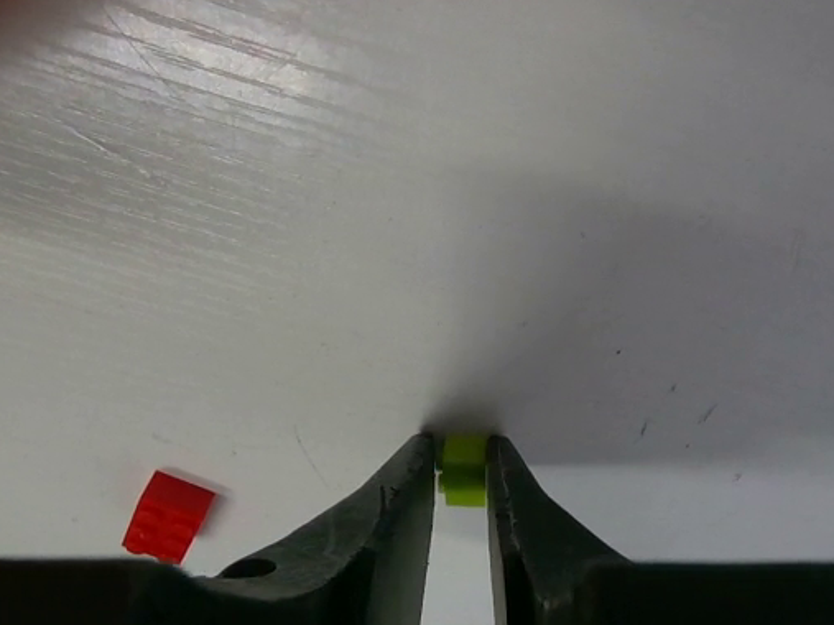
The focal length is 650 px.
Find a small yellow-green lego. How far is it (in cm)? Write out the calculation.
Position in the image: (463, 456)
Edges: (462, 505), (464, 434)
Size in pixels = sqrt((464 - 462)^2 + (505 - 434)^2) = 71 px
Real size: about 1.7 cm
Distance = focal length * real size / size in pixels = 650 * 1.7 / 71 = 15.6 cm
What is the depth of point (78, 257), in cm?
12.1
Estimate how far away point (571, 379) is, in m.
0.135
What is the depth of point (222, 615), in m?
0.043
